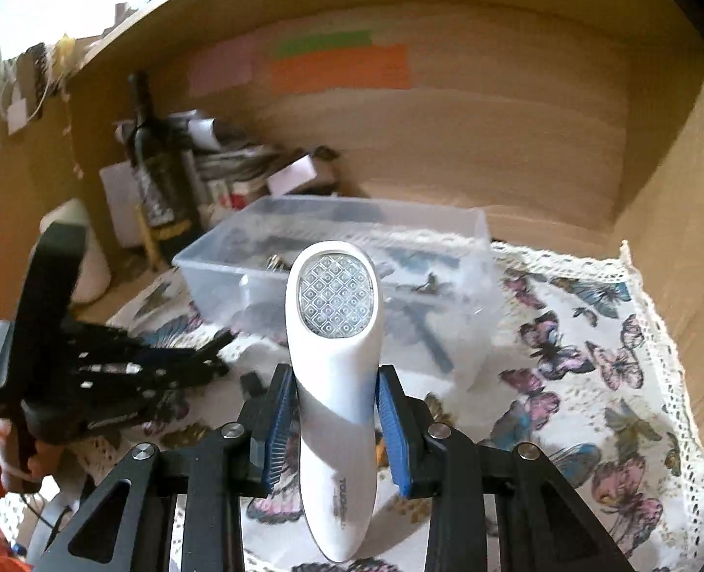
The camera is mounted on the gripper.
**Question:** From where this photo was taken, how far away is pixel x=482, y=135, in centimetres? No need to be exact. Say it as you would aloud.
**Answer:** thirty-four centimetres

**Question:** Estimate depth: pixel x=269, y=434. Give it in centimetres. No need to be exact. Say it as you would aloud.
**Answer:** seven centimetres

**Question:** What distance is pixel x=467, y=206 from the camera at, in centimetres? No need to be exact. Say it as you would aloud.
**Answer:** forty centimetres

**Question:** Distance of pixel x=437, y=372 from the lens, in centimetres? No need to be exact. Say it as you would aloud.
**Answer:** twenty centimetres

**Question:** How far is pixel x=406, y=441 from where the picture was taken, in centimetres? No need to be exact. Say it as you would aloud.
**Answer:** seven centimetres

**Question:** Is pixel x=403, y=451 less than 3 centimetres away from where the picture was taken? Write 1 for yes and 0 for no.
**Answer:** 0

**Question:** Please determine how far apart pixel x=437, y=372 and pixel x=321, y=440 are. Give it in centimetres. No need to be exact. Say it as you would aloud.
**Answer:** thirteen centimetres

